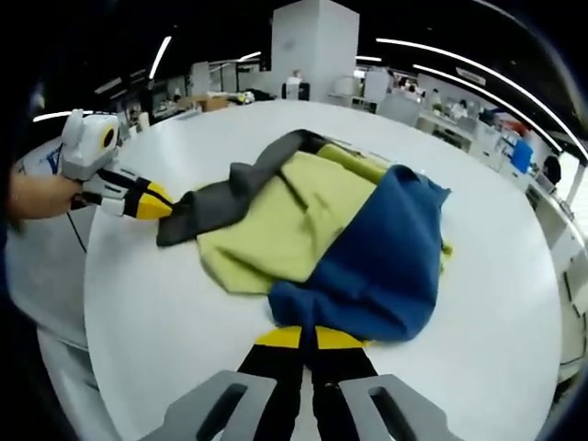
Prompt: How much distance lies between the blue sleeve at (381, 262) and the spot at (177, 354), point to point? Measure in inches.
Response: It comes to 6.6 inches.

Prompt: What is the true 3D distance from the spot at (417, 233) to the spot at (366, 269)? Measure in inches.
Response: About 1.9 inches.

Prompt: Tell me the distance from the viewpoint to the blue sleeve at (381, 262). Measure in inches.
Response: Its depth is about 5.1 inches.

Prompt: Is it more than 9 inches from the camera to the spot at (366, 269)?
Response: No

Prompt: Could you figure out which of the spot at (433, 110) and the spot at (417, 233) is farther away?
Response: Probably the spot at (433, 110).

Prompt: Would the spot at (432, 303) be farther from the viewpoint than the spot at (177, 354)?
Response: Yes

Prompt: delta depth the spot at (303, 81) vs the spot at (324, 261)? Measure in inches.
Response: It's 79.1 inches farther away.

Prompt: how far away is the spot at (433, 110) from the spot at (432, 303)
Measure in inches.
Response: Straight line: 212.0 inches.

